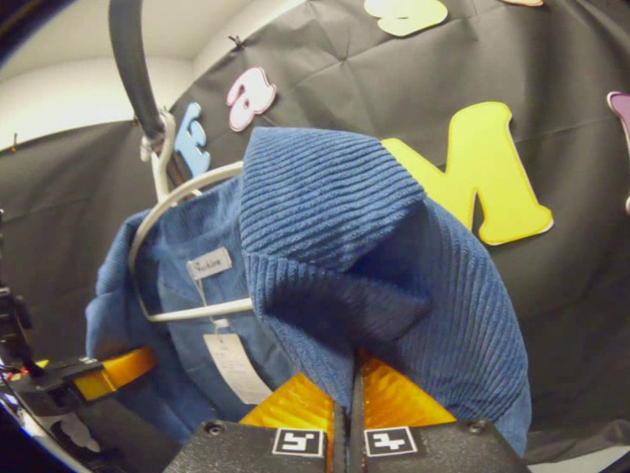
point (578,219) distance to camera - 0.318 meters
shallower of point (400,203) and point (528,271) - point (400,203)
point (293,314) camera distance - 0.096 meters
